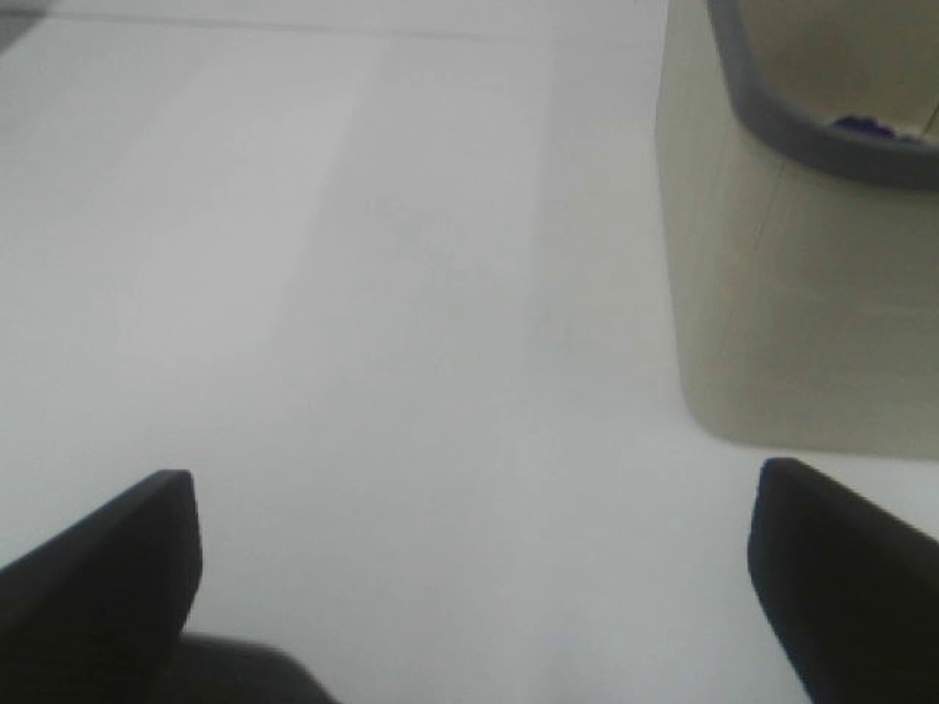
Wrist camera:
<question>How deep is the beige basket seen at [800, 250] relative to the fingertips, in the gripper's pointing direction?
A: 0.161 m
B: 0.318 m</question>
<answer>A</answer>
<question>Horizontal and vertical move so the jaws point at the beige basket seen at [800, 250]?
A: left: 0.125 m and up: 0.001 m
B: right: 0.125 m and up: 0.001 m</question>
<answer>B</answer>
